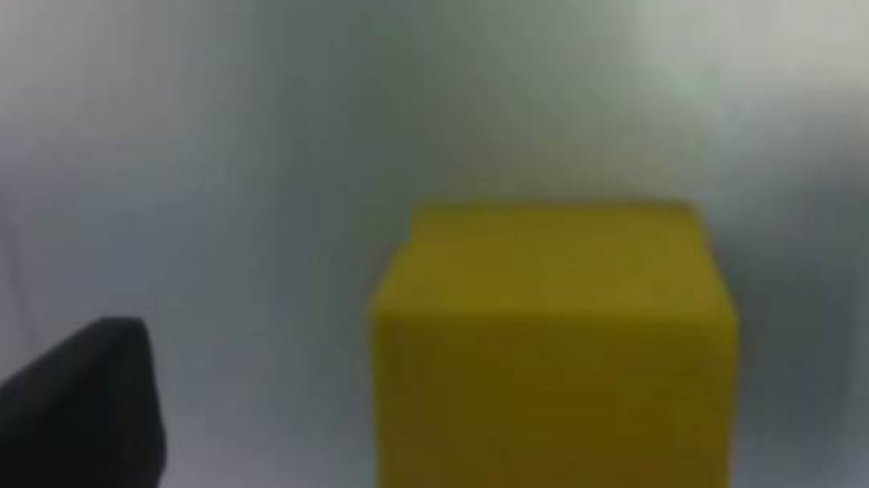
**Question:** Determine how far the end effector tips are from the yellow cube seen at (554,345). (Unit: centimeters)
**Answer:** 0.9 cm.

